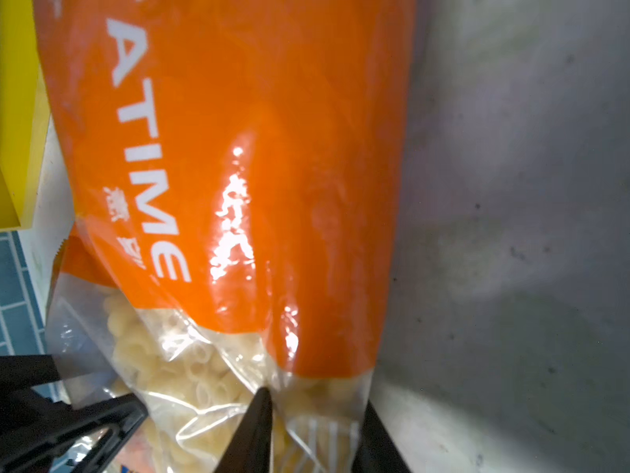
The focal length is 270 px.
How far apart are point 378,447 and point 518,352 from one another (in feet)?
0.16

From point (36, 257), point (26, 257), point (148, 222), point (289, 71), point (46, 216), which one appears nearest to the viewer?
point (289, 71)

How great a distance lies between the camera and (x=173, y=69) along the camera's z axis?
6.2 cm

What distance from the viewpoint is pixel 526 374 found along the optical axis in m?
0.08

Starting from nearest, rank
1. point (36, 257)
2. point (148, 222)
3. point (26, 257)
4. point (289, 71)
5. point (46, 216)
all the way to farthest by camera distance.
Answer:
point (289, 71) < point (148, 222) < point (46, 216) < point (36, 257) < point (26, 257)

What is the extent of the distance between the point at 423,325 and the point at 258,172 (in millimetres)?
74

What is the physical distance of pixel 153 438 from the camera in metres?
0.14

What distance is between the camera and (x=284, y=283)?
0.215 feet

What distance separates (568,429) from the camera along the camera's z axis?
7.6cm

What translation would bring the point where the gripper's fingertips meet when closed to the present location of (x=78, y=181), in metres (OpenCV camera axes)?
(-0.082, -0.073, 0.002)

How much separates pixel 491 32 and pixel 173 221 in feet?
0.32

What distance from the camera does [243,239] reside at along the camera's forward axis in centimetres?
6.7

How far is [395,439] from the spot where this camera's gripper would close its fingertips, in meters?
0.05

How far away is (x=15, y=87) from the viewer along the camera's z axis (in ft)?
0.92

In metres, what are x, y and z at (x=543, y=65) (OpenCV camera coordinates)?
(0.055, -0.039, 0.068)

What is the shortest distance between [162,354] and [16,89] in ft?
1.17

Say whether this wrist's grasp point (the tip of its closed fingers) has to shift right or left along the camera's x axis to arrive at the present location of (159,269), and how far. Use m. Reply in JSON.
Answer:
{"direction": "left", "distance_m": 0.046}

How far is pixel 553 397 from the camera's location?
0.08 metres

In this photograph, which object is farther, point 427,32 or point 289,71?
point 427,32

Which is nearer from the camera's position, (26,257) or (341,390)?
(341,390)

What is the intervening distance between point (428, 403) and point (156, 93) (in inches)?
4.89

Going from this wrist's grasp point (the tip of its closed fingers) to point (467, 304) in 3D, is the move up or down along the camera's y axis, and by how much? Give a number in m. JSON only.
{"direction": "up", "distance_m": 0.034}

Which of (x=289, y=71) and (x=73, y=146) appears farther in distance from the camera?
(x=73, y=146)

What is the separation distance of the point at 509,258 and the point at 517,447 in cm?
5.7

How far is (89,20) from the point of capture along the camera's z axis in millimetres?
69

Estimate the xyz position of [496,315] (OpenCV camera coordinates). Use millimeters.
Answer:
(54, 22, 81)

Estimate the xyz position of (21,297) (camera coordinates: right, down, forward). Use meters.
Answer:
(-0.601, 0.115, 0.520)
